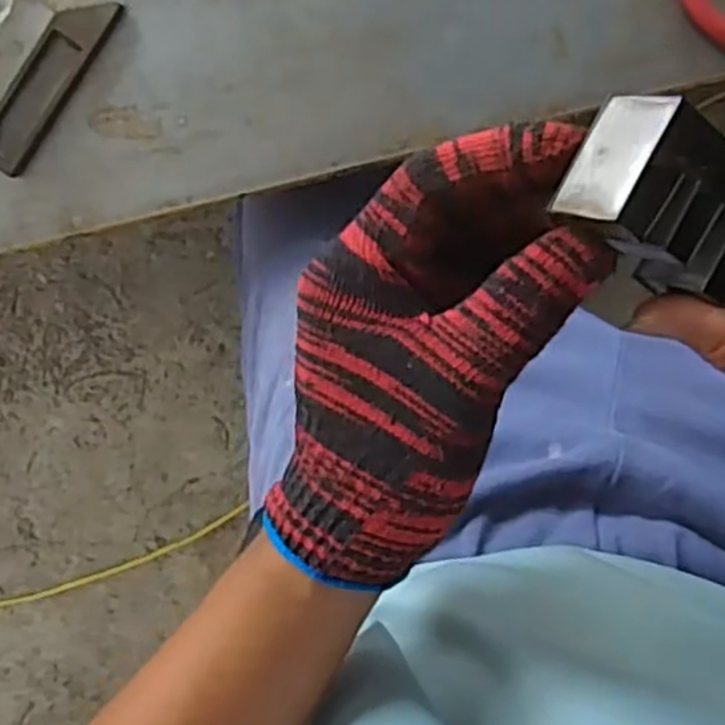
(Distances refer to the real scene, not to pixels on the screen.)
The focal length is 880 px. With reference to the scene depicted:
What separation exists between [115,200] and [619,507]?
313 mm

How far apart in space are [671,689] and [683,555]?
12.4cm

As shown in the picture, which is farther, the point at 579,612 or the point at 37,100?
the point at 37,100

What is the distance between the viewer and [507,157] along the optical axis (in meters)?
0.256

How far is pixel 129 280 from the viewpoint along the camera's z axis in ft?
4.084

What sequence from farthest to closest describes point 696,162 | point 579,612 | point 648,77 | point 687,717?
point 648,77 > point 579,612 > point 687,717 > point 696,162

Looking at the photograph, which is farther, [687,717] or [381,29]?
[381,29]

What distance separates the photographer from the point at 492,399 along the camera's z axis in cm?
26.6

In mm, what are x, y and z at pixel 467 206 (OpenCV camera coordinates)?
(32, -48, 271)

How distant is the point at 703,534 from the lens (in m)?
0.430

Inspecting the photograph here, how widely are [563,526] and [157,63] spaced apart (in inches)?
12.65

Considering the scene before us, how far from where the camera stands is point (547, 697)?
31.3cm

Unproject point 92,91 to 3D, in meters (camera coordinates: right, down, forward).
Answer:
(-0.147, -0.148, 0.473)

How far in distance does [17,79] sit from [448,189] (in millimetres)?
313

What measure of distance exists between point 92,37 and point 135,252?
31.02 inches

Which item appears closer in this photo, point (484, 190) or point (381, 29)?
point (484, 190)

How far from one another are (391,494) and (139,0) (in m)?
0.330

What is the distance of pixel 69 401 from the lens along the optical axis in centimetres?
128.5

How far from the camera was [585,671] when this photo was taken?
0.319 m

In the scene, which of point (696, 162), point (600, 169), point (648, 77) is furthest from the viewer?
point (648, 77)

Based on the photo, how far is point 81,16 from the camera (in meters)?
0.459

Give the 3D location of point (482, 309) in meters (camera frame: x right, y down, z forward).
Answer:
(0.035, -0.016, 0.262)

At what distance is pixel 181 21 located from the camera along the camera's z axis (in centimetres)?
46.9
